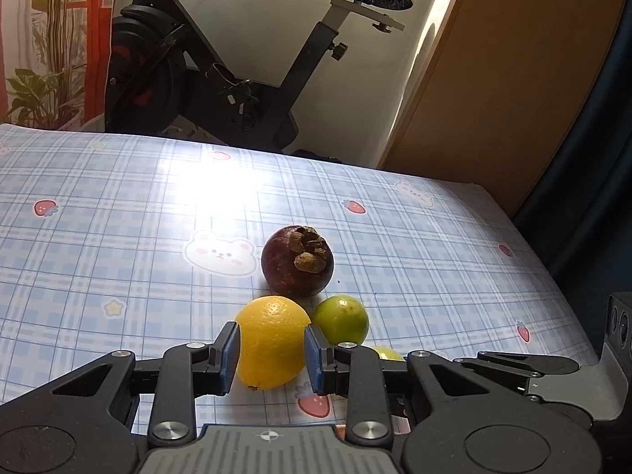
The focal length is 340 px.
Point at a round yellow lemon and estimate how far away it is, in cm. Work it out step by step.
Location: (273, 322)
Endpoints: (272, 295), (274, 387)
Size in the image = √((274 − 272)² + (387 − 295)²) = 92 px
Physical size ≈ 6.0 cm
Depth = focal length × physical size / size in the image = 340 × 6.0 / 92 = 22.2 cm
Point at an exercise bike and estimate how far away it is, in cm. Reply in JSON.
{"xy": [152, 87], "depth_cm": 99.3}
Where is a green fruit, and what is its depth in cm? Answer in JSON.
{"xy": [341, 316], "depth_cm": 23.7}
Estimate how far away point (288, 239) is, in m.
0.264
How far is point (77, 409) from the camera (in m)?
0.060
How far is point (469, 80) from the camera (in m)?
0.474
